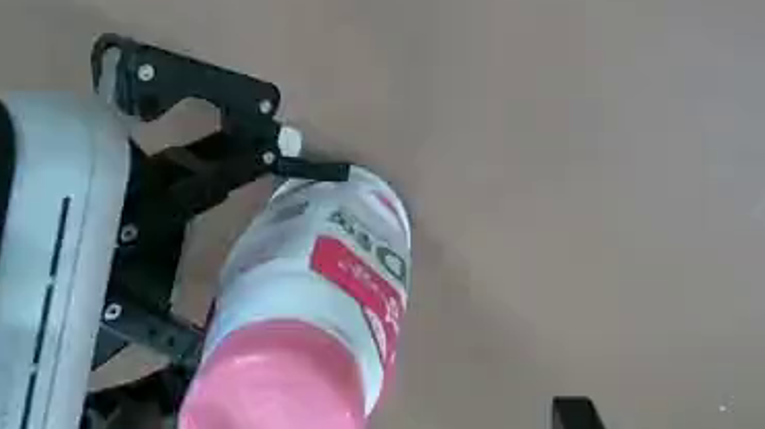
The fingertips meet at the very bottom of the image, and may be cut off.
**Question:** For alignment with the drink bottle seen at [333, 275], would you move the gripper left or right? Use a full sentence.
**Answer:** To reach the drink bottle seen at [333, 275], the hand has to go left.

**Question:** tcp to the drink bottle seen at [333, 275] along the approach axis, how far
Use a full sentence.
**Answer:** Moving straight along its axis, the tool tip reaches the level of the drink bottle seen at [333, 275] after 5.1 cm.

